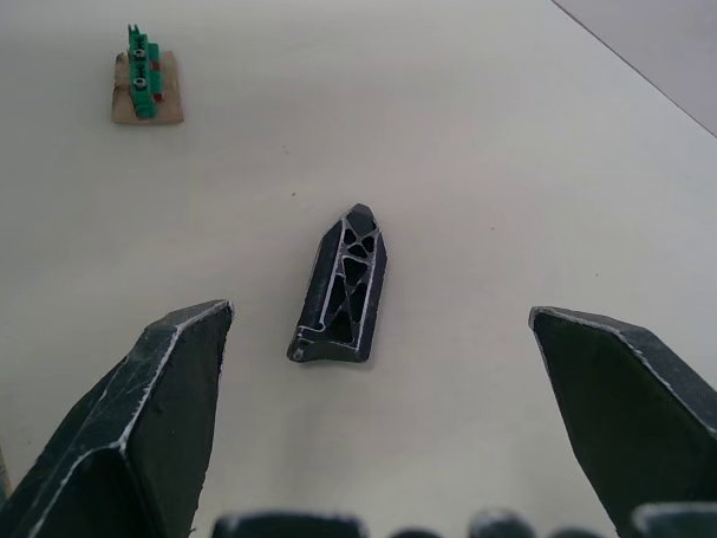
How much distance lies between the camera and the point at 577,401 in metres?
0.087

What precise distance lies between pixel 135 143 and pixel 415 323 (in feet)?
0.463

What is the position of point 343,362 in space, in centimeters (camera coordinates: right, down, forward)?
(-0.5, 3.3, 16.4)

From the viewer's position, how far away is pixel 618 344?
0.239 feet

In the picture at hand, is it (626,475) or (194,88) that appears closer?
(626,475)

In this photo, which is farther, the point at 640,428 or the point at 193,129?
the point at 193,129

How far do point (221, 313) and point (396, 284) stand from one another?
0.331 feet

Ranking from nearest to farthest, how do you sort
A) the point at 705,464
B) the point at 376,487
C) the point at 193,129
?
the point at 705,464, the point at 376,487, the point at 193,129

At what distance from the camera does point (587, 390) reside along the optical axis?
8.2 cm

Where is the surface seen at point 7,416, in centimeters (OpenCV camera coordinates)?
(-10.5, 4.4, 13.9)

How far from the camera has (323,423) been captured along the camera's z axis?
150 millimetres

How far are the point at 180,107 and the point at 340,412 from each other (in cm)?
15.8

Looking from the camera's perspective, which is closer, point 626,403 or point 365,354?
point 626,403

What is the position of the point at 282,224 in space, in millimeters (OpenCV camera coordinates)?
(-31, -18, 191)

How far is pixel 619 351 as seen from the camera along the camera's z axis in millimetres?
73

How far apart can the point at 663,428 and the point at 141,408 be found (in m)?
0.071

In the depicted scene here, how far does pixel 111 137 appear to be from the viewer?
0.198m

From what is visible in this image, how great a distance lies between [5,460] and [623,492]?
157mm

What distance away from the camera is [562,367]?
0.091m

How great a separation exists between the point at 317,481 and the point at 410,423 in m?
0.036

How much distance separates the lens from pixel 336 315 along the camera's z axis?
16.0 cm

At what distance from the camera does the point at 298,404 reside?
5.99 inches

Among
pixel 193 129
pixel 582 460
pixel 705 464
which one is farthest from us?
pixel 193 129
